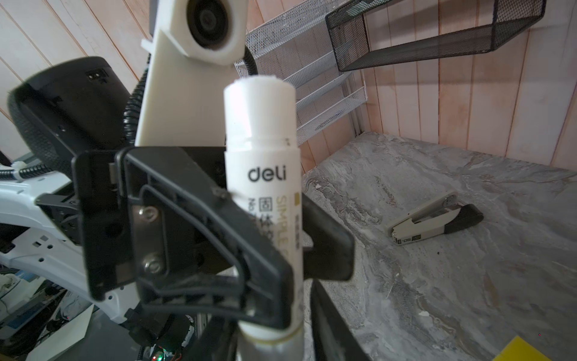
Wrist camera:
Which way do you tap the white glue-stick tube, left or right in this view, to close the gap between it and the stapler?
right
Suppose the stapler and the white glue-stick tube were shifted, keeping their distances from the camera, so it looked straight through both. Which would be in front, the white glue-stick tube or the stapler?
the white glue-stick tube
Taking the top-left corner as the origin, which would have the maximum y pixel coordinate, the white glue-stick tube or the stapler?
the stapler
Suppose both were swapped for identical balls at the same spots. Which ball would appear tinier, the white glue-stick tube or the stapler?
the stapler
Which is horizontally closer to the image's right edge, the stapler or the white glue-stick tube?
the stapler
